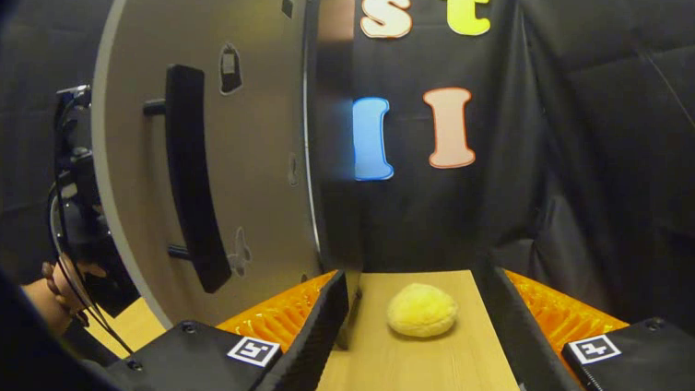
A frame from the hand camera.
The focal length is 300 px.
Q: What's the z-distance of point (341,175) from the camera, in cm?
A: approximately 57.5 cm
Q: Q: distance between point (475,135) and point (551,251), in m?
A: approximately 0.503 m
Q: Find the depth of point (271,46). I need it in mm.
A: approximately 273 mm
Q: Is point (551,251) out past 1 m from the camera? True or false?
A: false
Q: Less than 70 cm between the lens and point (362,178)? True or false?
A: false
